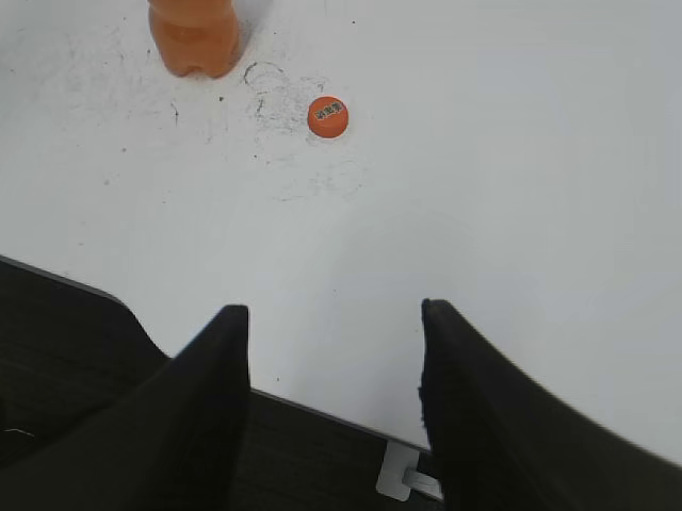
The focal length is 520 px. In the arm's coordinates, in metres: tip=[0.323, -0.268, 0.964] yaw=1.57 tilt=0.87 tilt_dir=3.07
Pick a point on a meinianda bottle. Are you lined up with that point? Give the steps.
Meinianda bottle: pixel (194, 36)
Spot straight below the gripper: (288, 465)
Gap right in the image ≈ -0.078 m
Gap up in the image ≈ 0.240 m
Image right, in the arm's axes = (cos(yaw), sin(yaw)) = (cos(1.57), sin(1.57)) = (0.001, 1.000)
Image up, in the arm's axes = (-sin(yaw), cos(yaw)) = (-1.000, 0.001)
Move = gap right × image right + gap up × image up = -0.078 × (0.001, 1.000) + 0.240 × (-1.000, 0.001) = (-0.240, -0.078) m
Goal = tip + move = (0.323, -0.268) + (-0.240, -0.078) = (0.083, -0.346) m
Length of the move = √((-0.240)² + (-0.078)²) = 0.252 m
Lined up (within 0.02 m)? 0.252 ≥ 0.02, so no
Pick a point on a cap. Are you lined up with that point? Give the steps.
Cap: pixel (328, 116)
Spot straight below the gripper: (288, 465)
Gap right in the image ≈ 0.013 m
Gap up in the image ≈ 0.203 m
Image right, in the arm's axes = (cos(yaw), sin(yaw)) = (cos(1.57), sin(1.57)) = (0.001, 1.000)
Image up, in the arm's axes = (-sin(yaw), cos(yaw)) = (-1.000, 0.001)
Move = gap right × image right + gap up × image up = 0.013 × (0.001, 1.000) + 0.203 × (-1.000, 0.001) = (-0.203, 0.013) m
Goal = tip + move = (0.323, -0.268) + (-0.203, 0.013) = (0.120, -0.255) m
Length of the move = √((-0.203)² + 0.013²) = 0.203 m
Lined up (within 0.02 m)? 0.203 ≥ 0.02, so no
